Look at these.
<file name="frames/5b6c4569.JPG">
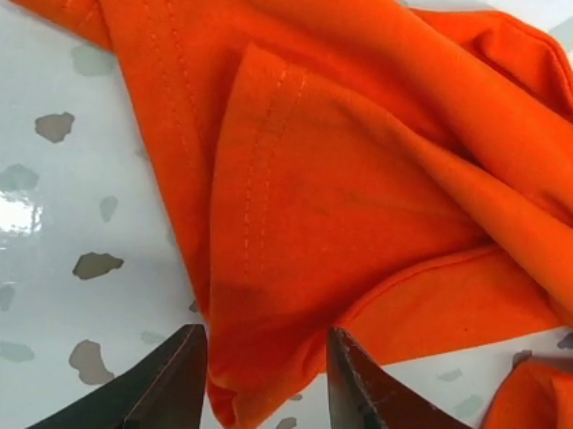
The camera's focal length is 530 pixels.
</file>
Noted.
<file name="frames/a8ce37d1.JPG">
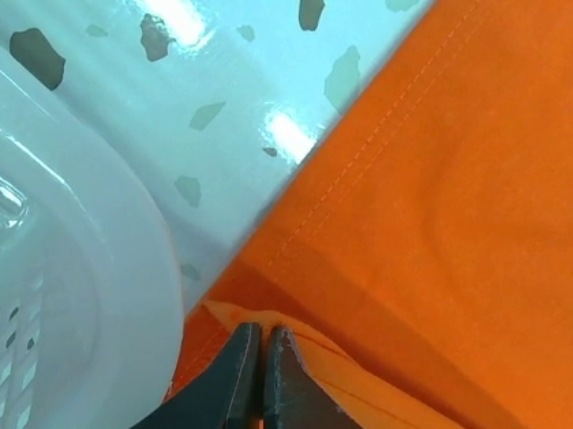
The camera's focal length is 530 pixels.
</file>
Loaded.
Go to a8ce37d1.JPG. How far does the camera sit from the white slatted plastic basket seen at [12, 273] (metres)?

The white slatted plastic basket seen at [12, 273] sits about 0.172 meters away.

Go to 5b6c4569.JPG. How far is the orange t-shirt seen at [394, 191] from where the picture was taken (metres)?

The depth is 0.177 meters.

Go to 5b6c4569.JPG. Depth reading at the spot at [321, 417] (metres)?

Roughly 0.209 meters.

